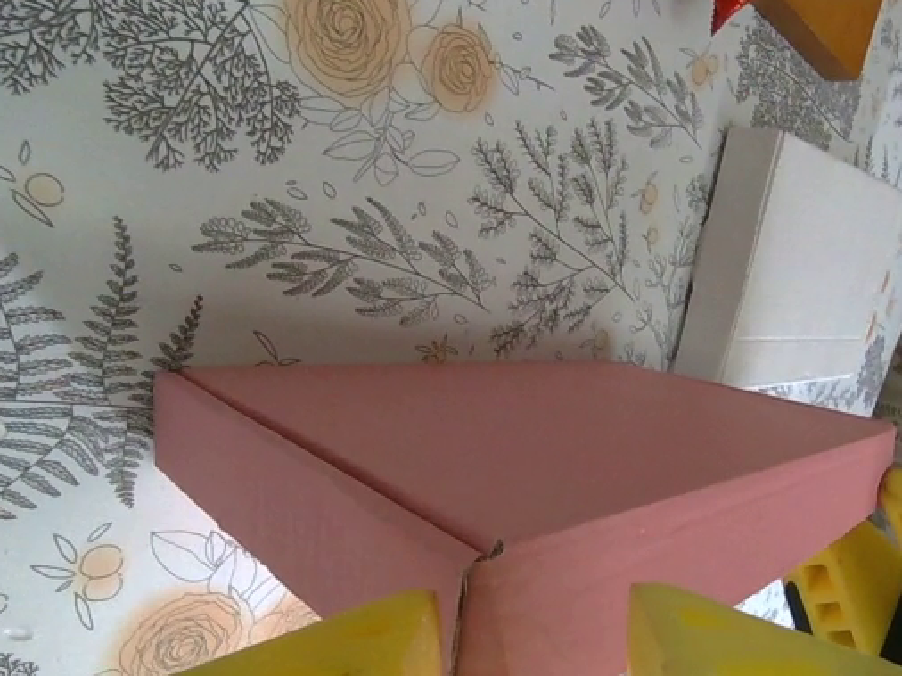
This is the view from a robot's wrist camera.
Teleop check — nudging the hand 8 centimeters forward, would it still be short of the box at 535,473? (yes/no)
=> No.
